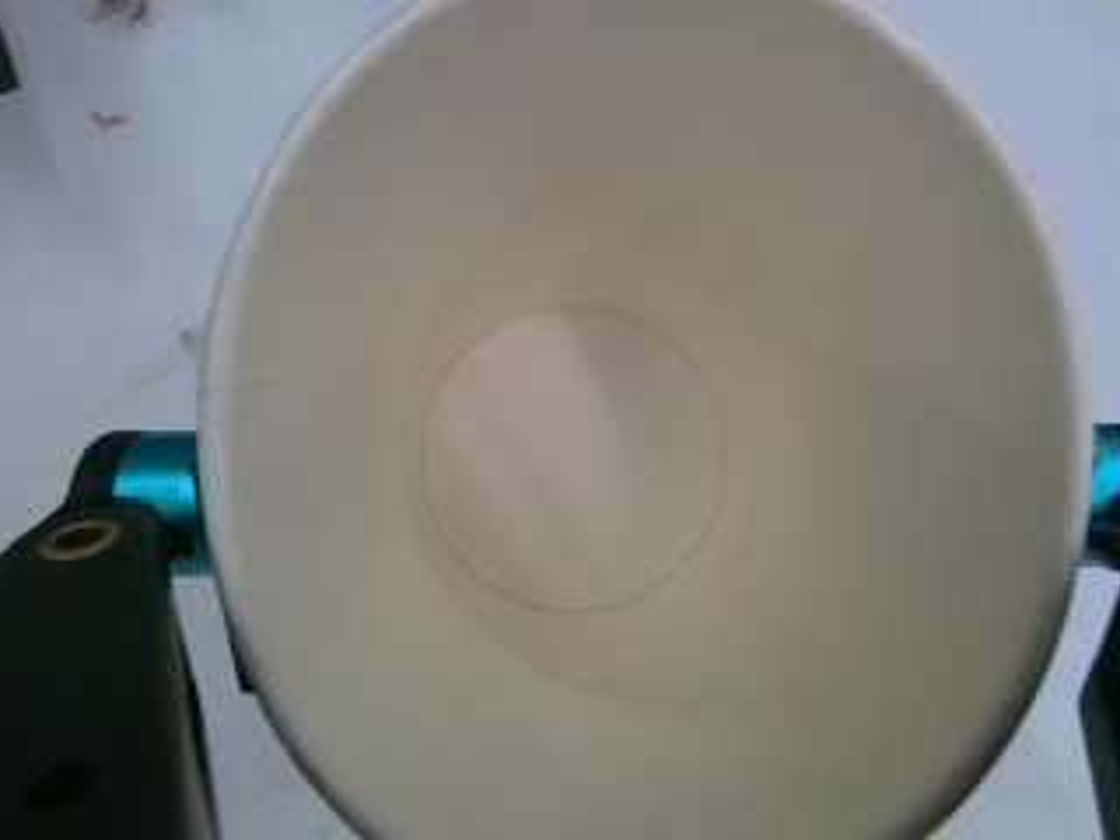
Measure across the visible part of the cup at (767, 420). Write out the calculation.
True size: about 8.9 cm
Edge pixels: (201, 420), (1090, 420)
Size in pixels = 1090 - 201 = 889 px
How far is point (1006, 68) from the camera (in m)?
0.27
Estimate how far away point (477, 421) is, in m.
0.11
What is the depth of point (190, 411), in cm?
21.7
